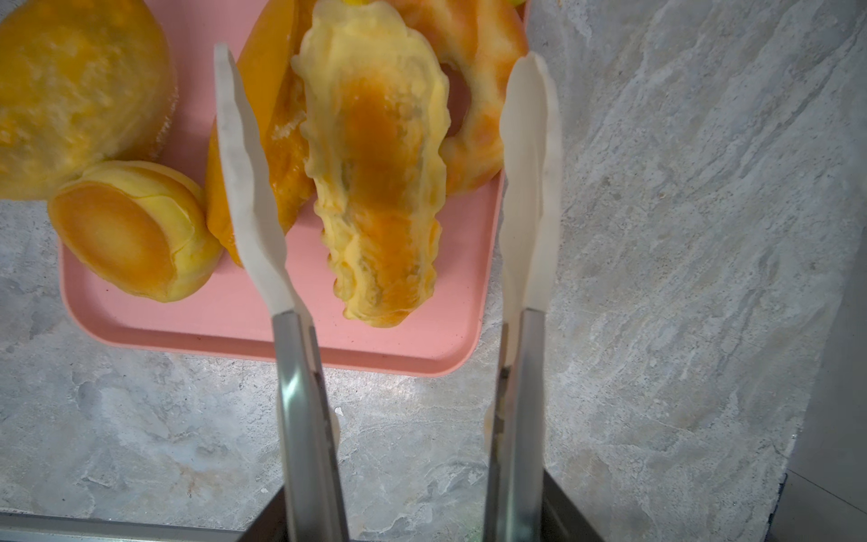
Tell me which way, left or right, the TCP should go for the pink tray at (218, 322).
left
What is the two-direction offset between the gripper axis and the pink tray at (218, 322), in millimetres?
134 millimetres to the left, 23 millimetres down
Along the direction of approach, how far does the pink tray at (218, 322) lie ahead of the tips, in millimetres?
118 millimetres
